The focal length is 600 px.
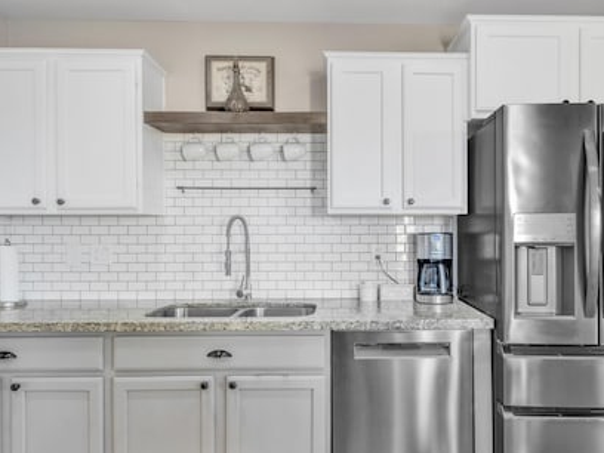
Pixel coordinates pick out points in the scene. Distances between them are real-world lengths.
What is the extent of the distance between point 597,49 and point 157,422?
275cm

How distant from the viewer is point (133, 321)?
2699mm

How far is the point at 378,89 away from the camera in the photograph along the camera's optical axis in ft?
10.0

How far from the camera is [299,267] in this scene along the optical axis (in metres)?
3.47

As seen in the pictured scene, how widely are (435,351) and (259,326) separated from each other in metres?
0.80

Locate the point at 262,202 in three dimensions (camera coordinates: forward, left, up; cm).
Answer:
(349, 22, 14)

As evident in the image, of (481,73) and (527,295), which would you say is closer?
(527,295)

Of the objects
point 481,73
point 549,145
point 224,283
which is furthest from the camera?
point 224,283

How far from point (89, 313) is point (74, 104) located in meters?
1.05

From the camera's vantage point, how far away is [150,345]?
8.89 ft

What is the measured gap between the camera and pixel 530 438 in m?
2.42

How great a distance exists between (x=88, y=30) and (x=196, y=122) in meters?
1.01

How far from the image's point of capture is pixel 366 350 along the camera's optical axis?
106 inches

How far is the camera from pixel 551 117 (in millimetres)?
2409

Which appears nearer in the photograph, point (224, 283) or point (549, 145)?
point (549, 145)

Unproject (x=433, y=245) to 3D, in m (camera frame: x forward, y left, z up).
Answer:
(3.04, -0.67, -0.09)

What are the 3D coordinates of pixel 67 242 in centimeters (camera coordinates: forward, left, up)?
(353, 132, -9)

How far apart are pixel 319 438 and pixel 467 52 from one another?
2.05m

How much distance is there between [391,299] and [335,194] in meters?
0.68

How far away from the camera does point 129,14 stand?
3450mm

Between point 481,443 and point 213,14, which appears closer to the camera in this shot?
point 481,443

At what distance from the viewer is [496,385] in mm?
2557

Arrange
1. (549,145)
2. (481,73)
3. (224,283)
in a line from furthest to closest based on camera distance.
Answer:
1. (224,283)
2. (481,73)
3. (549,145)
